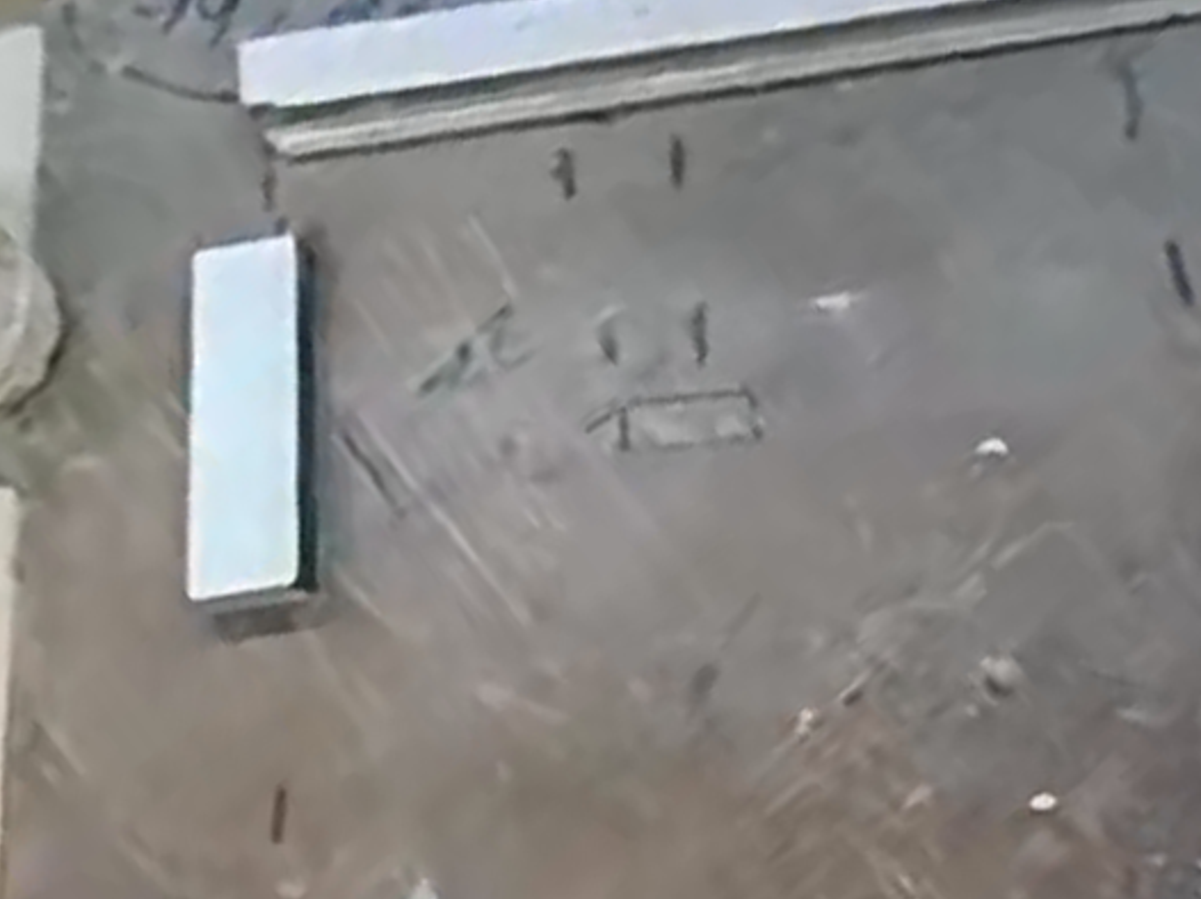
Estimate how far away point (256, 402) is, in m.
0.505
